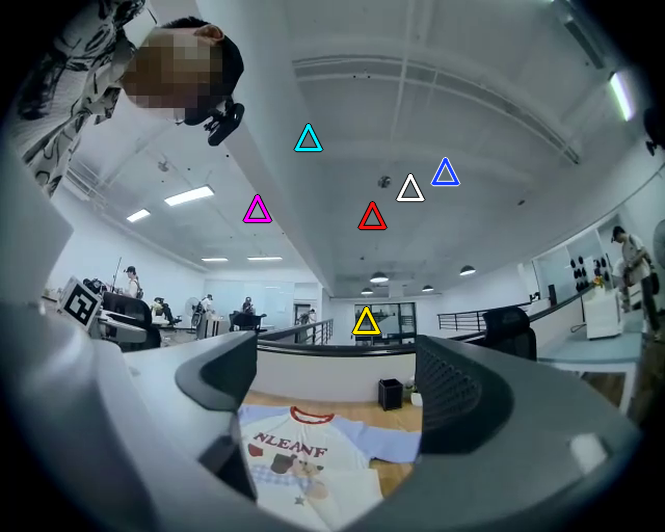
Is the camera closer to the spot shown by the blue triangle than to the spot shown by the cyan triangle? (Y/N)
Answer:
N
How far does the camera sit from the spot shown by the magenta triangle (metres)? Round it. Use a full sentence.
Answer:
In camera coordinates, the spot shown by the magenta triangle has a depth of 3.6m.
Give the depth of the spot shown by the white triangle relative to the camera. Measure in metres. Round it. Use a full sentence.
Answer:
The camera is separated from the spot shown by the white triangle by 2.8m.
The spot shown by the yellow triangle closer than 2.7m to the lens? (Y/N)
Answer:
N
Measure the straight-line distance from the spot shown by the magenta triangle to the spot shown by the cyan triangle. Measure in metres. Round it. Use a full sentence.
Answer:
The estimated distance from the spot shown by the cyan triangle to the spot shown by the magenta triangle is 2.4m.
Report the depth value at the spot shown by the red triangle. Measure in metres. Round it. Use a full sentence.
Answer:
Relative to the camera, the spot shown by the red triangle sits at a depth of 3.7m.
